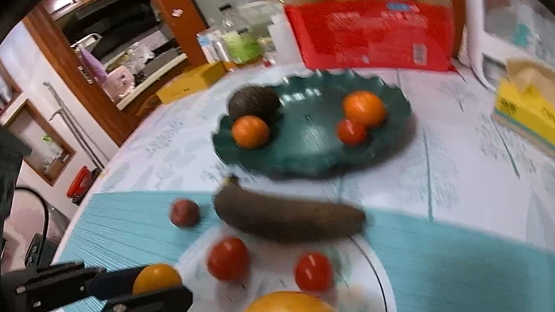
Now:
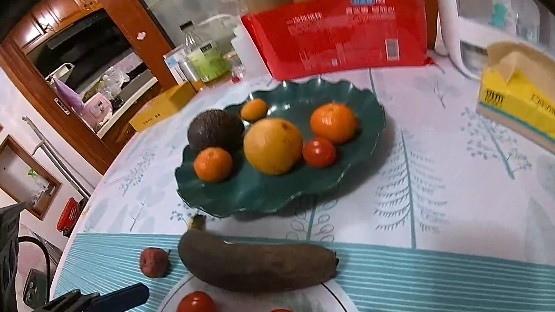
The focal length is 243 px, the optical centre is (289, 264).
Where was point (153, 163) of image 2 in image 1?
[182, 131]
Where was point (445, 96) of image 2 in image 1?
[464, 100]
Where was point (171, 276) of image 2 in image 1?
[201, 227]
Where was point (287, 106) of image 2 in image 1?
[319, 93]
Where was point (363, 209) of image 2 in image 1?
[388, 183]
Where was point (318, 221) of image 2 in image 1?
[347, 187]
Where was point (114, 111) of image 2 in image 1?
[136, 85]
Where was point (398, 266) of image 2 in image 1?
[417, 231]
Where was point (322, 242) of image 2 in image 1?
[351, 203]
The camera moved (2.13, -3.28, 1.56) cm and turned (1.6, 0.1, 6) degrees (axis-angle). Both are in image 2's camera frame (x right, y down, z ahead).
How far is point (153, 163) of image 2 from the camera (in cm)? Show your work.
Same point in image 1: (182, 131)
Lens distortion: too large to triangulate
Depth ≈ 34.9 cm
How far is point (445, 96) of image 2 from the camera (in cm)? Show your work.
Same point in image 1: (464, 100)
Lens distortion: too large to triangulate
Depth ≈ 21.4 cm
